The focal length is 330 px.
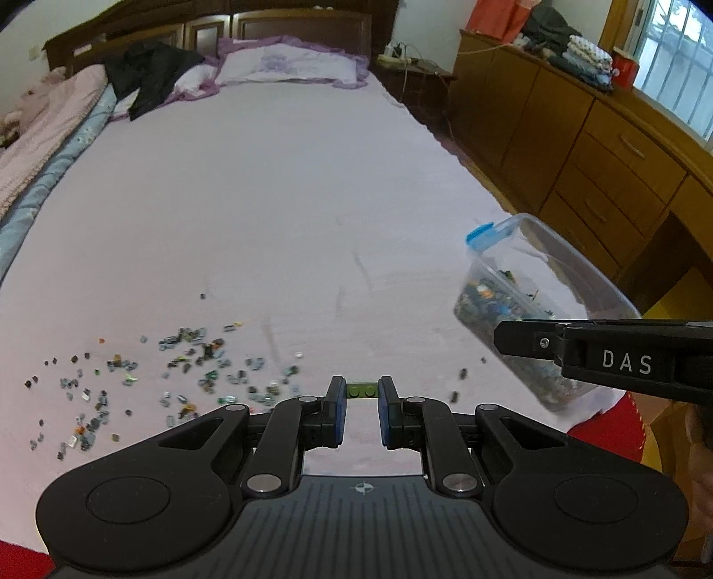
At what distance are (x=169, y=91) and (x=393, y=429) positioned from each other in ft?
5.437

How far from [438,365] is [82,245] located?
30.48 inches

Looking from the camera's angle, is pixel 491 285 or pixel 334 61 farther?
pixel 334 61

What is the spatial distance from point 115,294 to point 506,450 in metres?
0.621

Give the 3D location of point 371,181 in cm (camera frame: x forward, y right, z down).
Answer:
(76.8, 1.7, -29.9)

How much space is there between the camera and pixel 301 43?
4.504ft

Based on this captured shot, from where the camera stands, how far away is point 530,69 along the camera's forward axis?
124.4 centimetres

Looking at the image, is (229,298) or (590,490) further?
(229,298)

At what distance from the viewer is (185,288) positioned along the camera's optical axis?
494mm

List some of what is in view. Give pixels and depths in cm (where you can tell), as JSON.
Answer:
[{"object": "bed", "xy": [267, 200], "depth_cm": 66.9}, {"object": "red cloth", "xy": [611, 427], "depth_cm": 43.9}, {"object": "pillow", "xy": [285, 64], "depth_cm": 132.3}, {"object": "small green brick", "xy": [362, 391]}, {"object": "box", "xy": [526, 293]}]

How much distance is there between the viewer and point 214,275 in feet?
1.709

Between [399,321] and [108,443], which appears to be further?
[399,321]

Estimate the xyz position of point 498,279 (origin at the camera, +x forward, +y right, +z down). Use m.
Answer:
(0.417, 0.178, -0.034)

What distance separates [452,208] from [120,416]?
0.777 metres

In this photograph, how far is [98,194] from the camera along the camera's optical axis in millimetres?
654

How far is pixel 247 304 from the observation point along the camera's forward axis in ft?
1.620

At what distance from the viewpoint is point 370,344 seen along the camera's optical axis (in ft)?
1.573

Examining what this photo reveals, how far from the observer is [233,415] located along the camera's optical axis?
90 millimetres
